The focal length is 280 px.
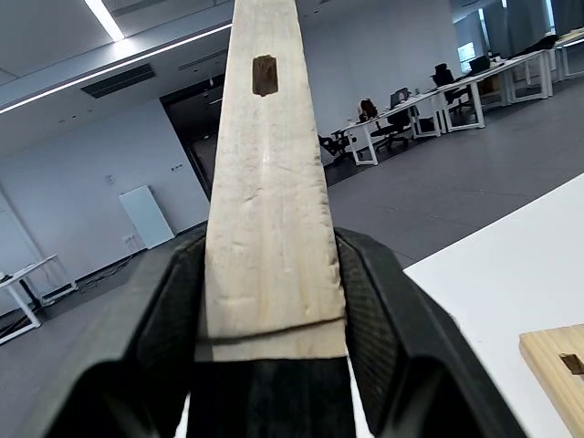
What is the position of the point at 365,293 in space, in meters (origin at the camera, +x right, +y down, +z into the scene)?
(0.018, 0.015, 0.063)

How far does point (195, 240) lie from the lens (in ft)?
0.25

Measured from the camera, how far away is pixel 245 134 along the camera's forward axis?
0.304 feet

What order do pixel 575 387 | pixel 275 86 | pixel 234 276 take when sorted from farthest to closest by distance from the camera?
pixel 575 387, pixel 275 86, pixel 234 276

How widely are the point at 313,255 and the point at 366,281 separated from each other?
0.02 metres

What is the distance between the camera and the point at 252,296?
70 mm

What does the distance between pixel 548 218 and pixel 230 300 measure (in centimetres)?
60.4

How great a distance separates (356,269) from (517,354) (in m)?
0.32

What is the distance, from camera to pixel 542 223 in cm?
46.3

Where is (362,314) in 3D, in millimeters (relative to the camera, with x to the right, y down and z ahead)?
(17, 20, 65)

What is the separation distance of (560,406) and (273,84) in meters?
0.31

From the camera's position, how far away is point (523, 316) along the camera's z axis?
0.32 meters

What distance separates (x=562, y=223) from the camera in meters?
0.44

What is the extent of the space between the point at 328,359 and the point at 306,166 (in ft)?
0.18

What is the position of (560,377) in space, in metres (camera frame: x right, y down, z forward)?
(0.225, 0.122, 0.224)

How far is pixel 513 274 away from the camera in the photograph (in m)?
0.38

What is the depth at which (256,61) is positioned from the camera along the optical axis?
10.2cm

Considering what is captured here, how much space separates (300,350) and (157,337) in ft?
0.10

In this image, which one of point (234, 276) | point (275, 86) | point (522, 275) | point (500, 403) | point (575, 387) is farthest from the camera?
point (522, 275)

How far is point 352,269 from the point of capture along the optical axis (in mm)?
70

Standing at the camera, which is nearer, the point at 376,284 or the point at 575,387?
the point at 376,284

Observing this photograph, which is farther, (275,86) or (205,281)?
(275,86)

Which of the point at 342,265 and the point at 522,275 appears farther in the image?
the point at 522,275
